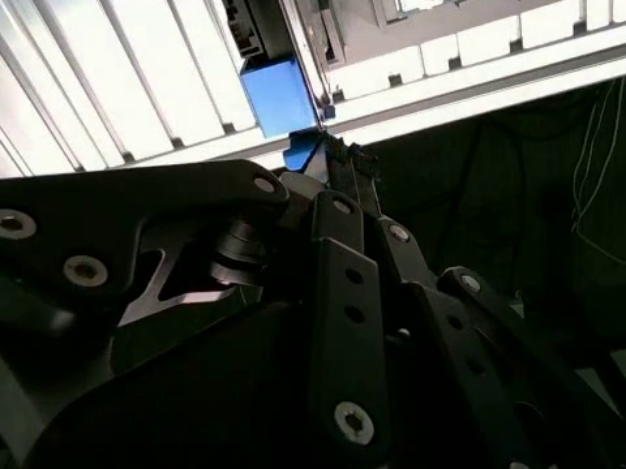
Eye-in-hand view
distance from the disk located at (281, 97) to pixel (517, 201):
52 inches
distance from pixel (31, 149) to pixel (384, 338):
14 inches
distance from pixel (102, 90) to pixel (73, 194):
12 inches
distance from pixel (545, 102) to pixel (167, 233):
51 inches
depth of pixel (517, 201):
54 inches
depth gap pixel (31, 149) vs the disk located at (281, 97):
7 inches
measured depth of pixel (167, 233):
4 inches
